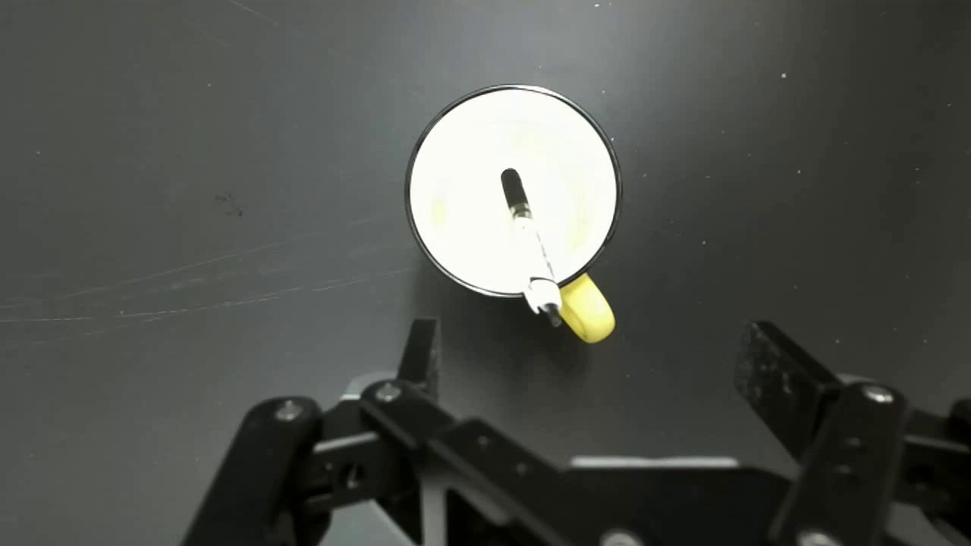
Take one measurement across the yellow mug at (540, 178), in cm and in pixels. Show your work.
Actual size ≈ 9.3 cm
Edge pixels: (488, 295), (575, 104)
Size in pixels = sqrt((575 - 488)^2 + (295 - 104)^2) = 210 px
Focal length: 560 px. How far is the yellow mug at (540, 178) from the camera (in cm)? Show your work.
Distance = focal length * actual size / size in pixels = 560 * 9.3 / 210 = 24.8 cm
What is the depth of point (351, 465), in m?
0.113
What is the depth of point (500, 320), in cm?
32.4
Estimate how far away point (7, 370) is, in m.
0.323
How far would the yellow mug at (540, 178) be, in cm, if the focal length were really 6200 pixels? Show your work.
Distance = focal length * actual size / size in pixels = 6200 * 9.3 / 210 = 274.6 cm
